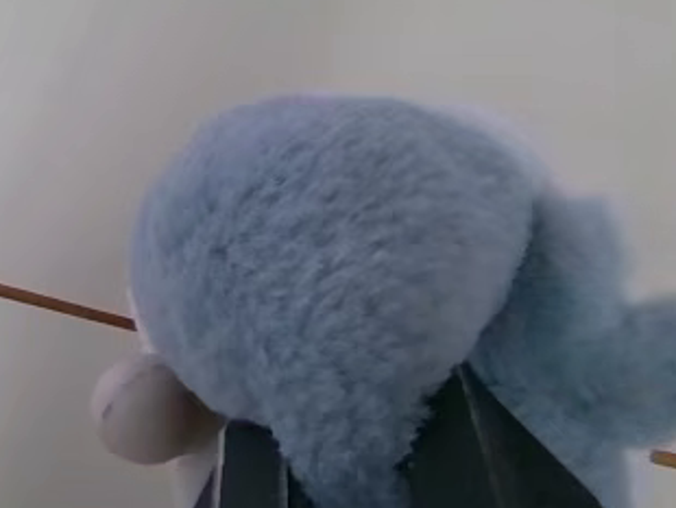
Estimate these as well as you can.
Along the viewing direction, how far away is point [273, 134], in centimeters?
8.4

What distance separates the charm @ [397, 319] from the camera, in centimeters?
7.6

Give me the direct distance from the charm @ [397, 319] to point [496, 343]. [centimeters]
1.8

